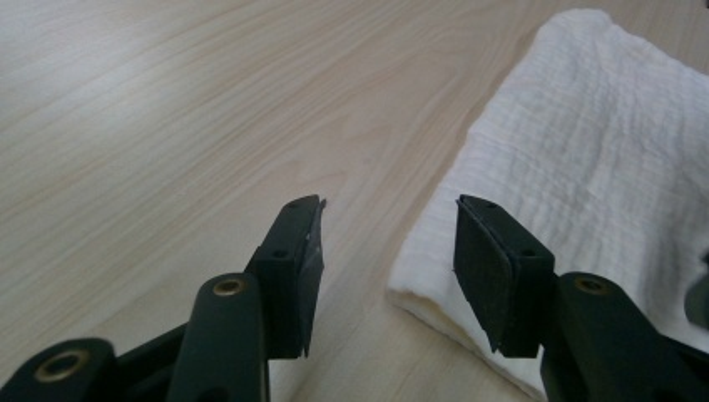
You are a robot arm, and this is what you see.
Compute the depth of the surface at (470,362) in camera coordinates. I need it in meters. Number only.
0.136
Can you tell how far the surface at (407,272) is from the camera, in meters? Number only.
0.150
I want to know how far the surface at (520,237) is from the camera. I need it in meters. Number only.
0.079
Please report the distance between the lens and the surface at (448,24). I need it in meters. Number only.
0.260
